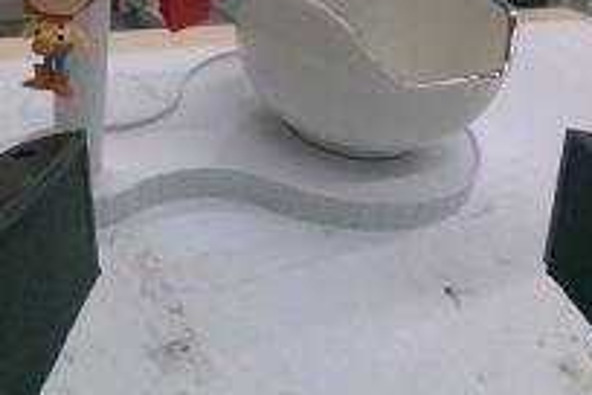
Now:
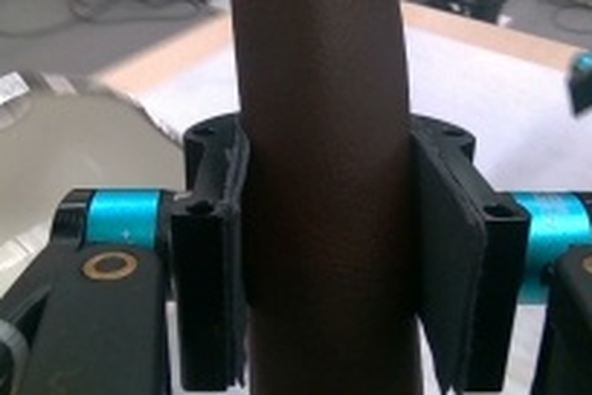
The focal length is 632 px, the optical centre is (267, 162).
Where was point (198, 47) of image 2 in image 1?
hidden
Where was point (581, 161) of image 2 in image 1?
out of view
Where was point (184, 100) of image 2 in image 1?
hidden
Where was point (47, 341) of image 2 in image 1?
on the gripper
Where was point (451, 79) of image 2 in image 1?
out of view
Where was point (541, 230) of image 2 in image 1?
on the gripper
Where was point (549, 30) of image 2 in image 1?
out of view
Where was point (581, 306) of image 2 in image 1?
on the gripper
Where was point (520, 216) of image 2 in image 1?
on the gripper
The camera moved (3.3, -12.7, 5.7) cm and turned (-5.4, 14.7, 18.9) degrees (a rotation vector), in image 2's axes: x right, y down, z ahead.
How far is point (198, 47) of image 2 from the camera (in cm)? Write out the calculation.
In image 1: hidden, so can't triangulate
Estimated depth: about 57.8 cm
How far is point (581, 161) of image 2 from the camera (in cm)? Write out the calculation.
In image 1: out of view, so can't triangulate
Estimated depth: about 44.3 cm
